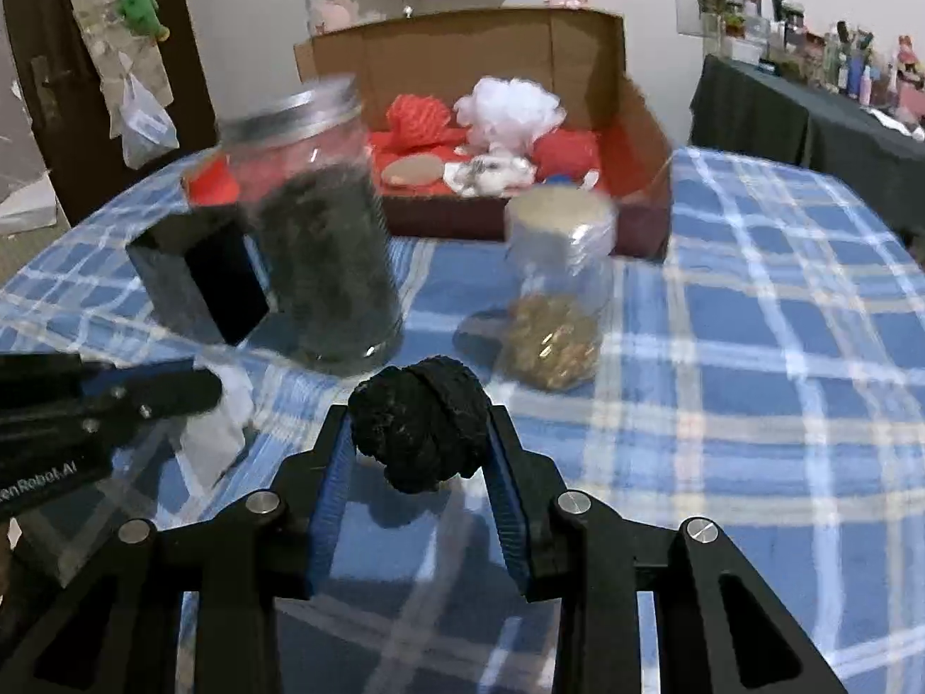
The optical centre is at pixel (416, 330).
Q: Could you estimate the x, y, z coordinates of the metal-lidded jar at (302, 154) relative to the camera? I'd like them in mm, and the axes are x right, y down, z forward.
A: [-38, -52, 140]
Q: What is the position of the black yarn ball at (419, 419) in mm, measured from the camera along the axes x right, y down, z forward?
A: [1, 28, 109]
